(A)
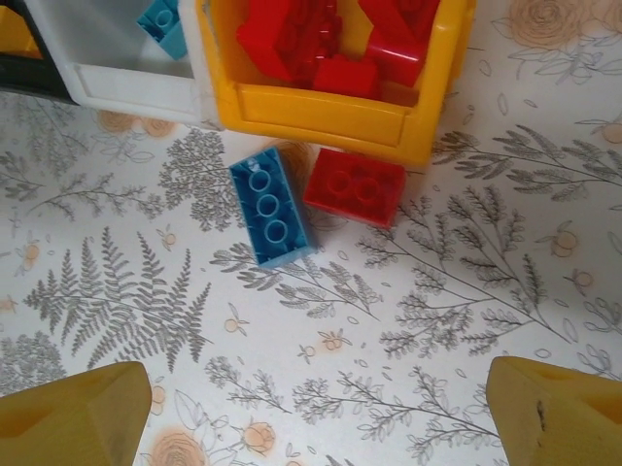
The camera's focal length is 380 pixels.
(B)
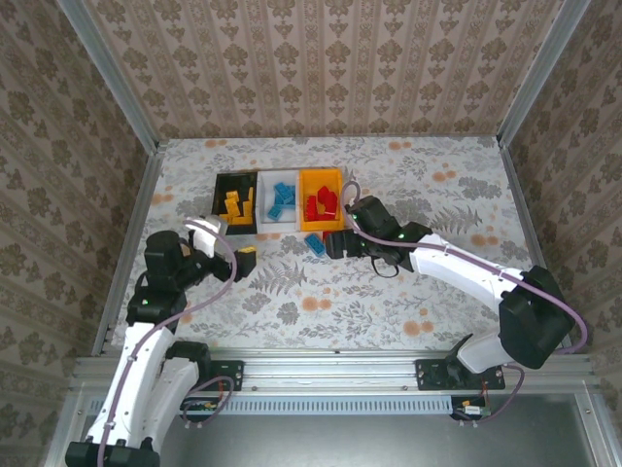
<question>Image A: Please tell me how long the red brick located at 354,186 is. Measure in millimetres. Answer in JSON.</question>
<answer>{"result_mm": 50}</answer>
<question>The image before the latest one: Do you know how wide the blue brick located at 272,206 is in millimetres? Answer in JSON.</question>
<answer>{"result_mm": 33}</answer>
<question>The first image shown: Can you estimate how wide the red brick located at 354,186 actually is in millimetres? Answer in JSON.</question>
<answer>{"result_mm": 34}</answer>
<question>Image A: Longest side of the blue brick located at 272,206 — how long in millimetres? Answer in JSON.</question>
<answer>{"result_mm": 66}</answer>
